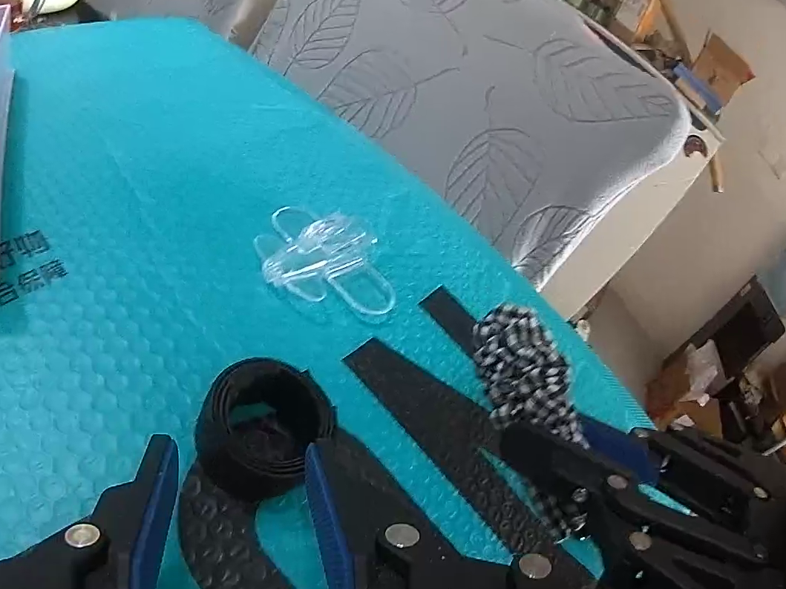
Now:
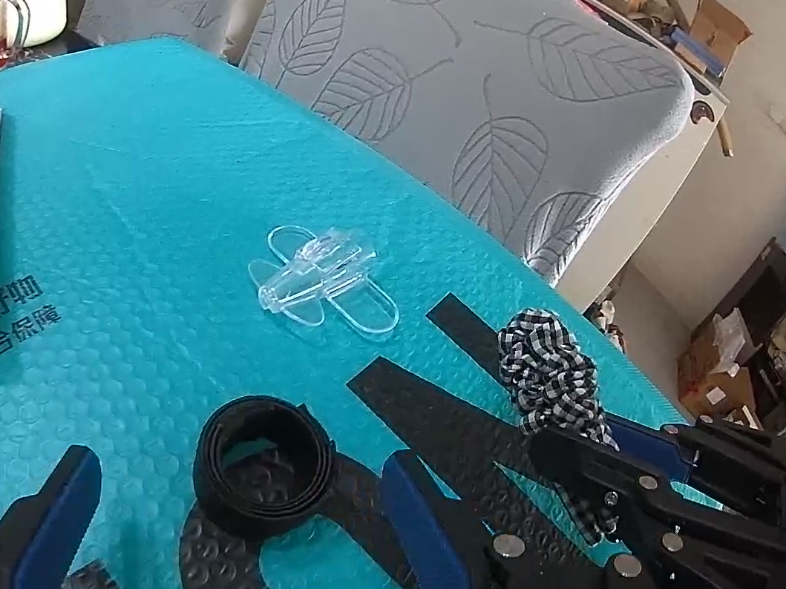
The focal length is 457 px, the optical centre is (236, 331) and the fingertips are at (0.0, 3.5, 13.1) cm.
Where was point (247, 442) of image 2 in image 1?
[248, 406]
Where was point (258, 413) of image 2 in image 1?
[265, 375]
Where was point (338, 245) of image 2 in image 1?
[341, 228]
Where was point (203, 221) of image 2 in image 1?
[210, 194]
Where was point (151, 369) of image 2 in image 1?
[156, 329]
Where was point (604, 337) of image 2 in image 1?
[585, 342]
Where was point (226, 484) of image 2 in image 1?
[234, 441]
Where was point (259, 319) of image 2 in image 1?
[262, 291]
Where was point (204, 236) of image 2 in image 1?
[211, 208]
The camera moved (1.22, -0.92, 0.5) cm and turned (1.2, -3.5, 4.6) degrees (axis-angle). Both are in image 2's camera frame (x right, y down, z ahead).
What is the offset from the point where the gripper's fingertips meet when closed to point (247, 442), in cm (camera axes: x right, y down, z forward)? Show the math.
Match in image 1: (248, 406)
Lens distortion: small
Without the rotation = (248, 406) rotated by (-1.2, 3.5, -4.6) degrees = (283, 414)
Disparity in x = 283 - 247 = 36 px
Pixels from centre = 283 - 236 = 47 px
Depth = (focal length · move right - pixels from centre · move ahead) / disparity = (457 · 1.22 - 47 · 0.5) / 36 = (557.54 - 23.5) / 36 = 534.04 / 36 = 14.8 cm
Right of the camera = (x - centre x) · depth / focal length = (247 - 236) · 14.8 / 457 = 0.4 cm
Down from the camera = (y - centre y) · depth / focal length = (442 - 331) · 14.8 / 457 = 3.6 cm
From the fingertips = (right, down, depth) - fingertips = (0.4, 3.6, 14.8) - (0.0, 3.5, 13.1) = (0.4, 0.1, 1.7) cm
Would closing now pinch that exact spot? no
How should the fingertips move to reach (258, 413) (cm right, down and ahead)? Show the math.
Match in image 1: (265, 375)
Lens distortion: small
Without the rotation = (265, 375) rotated by (-1.2, 3.5, -4.6) degrees = (297, 381)
Disparity in x = 297 - 258 = 39 px
Pixels from centre = 297 - 236 = 61 px
Depth = (focal length · move right - pixels from centre · move ahead) / disparity = (457 · 1.22 - 61 · 0.5) / 39 = (557.54 - 30.5) / 39 = 527.04 / 39 = 13.5 cm
Right of the camera = (x - centre x) · depth / focal length = (258 - 236) · 13.5 / 457 = 0.6 cm
Down from the camera = (y - centre y) · depth / focal length = (413 - 331) · 13.5 / 457 = 2.4 cm
From the fingertips = (right, down, depth) - fingertips = (0.6, 2.4, 13.5) - (0.0, 3.5, 13.1) = (0.6, -1.1, 0.4) cm
Would closing now pinch that exact spot? maybe
